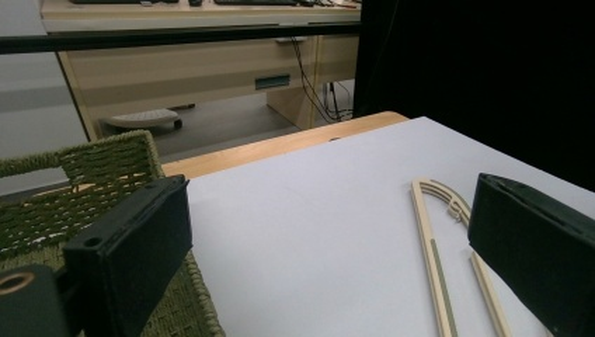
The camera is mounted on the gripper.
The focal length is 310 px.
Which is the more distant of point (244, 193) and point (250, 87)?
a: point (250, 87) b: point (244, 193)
a
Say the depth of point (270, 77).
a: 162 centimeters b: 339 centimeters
a
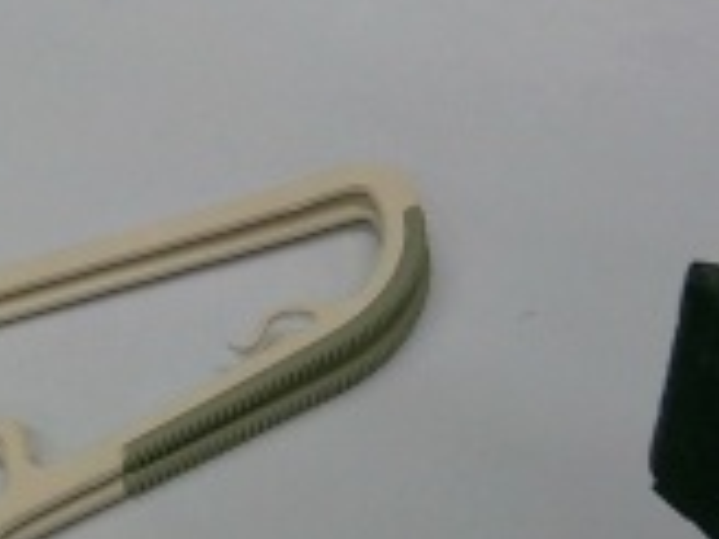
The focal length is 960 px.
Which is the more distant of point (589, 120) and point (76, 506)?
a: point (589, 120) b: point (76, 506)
a
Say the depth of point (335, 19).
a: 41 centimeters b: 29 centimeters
a
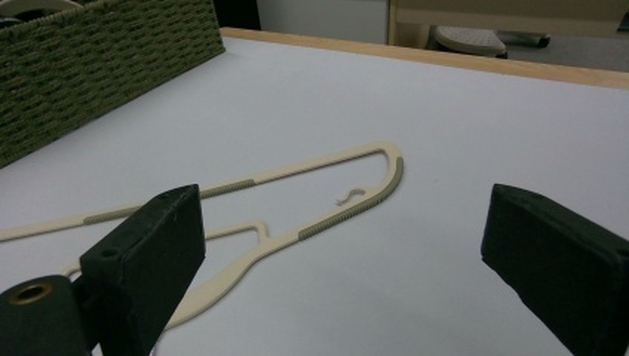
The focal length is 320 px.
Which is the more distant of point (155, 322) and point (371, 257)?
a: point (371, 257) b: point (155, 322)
a
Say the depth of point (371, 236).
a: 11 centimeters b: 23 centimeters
b
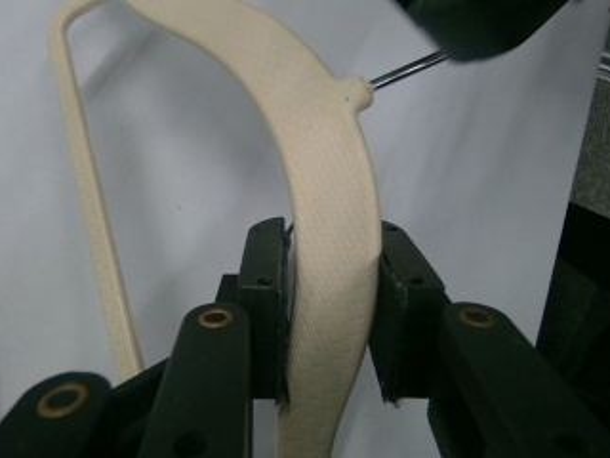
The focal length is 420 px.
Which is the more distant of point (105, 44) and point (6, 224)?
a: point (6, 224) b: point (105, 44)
b
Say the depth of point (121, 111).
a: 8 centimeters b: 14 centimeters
b
